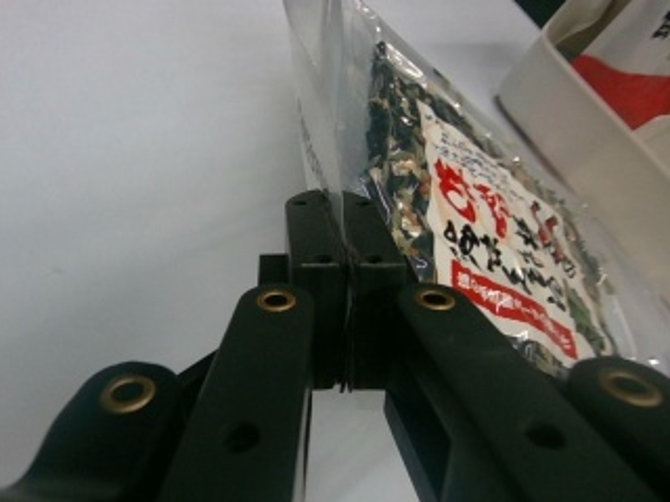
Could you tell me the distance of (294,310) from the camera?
76mm

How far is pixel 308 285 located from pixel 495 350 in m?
0.035

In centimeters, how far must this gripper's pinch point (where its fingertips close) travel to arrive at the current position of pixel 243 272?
5.8

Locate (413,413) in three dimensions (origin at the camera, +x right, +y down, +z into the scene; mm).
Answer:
(13, 28, 79)

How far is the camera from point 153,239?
14.6 centimetres

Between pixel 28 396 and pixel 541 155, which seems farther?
pixel 541 155

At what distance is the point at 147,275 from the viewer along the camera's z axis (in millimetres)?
139

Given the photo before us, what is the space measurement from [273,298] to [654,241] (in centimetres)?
28.8

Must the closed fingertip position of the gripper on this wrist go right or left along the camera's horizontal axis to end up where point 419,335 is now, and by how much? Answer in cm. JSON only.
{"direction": "right", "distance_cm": 1.7}

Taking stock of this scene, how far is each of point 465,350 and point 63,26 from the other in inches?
7.59

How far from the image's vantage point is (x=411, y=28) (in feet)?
1.084

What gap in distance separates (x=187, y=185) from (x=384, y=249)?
99 millimetres

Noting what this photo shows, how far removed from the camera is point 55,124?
14.8cm

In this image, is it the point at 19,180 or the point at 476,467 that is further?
the point at 19,180

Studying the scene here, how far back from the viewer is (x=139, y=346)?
12.7 cm

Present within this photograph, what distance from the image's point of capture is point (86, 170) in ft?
0.478

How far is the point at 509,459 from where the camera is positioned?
49mm

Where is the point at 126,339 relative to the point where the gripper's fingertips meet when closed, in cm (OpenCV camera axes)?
(-5.6, 3.0, 1.9)

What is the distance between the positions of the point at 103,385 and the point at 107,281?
0.083m

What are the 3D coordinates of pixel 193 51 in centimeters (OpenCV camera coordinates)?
(-6.4, -9.1, 20.1)

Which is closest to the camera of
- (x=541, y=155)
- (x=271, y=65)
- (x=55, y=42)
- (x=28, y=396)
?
(x=28, y=396)

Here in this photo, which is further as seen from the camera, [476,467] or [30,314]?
[30,314]

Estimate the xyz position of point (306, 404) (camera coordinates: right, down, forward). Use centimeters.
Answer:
(-0.4, 2.1, 6.1)

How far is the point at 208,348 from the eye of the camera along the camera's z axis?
138 millimetres

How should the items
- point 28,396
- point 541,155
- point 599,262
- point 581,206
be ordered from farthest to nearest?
point 541,155, point 581,206, point 599,262, point 28,396

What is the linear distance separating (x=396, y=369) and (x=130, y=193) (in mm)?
112

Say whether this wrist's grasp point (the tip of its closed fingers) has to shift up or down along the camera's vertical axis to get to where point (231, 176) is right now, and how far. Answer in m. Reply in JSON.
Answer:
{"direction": "up", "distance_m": 0.025}
